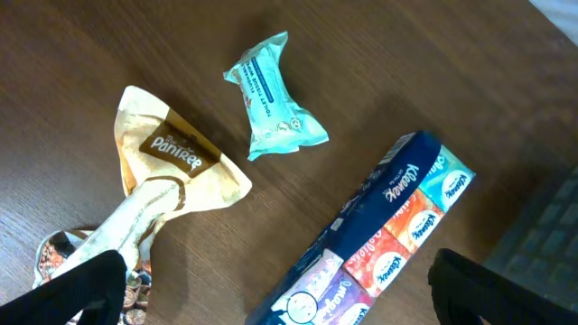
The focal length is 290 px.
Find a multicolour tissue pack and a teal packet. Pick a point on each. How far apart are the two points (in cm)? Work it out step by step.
Multicolour tissue pack: at (352, 262), depth ≈ 26.7 cm
Teal packet: at (285, 127), depth ≈ 28.4 cm
Difference across the image ≈ 13.9 cm
Depth difference = 28.4 - 26.7 = 1.7 cm
Straight-line distance = sqrt(difference across the image^2 + depth difference^2) = sqrt(13.9^2 + 1.7^2) = 14.0 cm
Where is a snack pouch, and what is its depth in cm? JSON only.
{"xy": [183, 180], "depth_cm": 27.1}
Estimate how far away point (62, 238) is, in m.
0.283
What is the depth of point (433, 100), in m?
0.362
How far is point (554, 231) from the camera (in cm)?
32.9
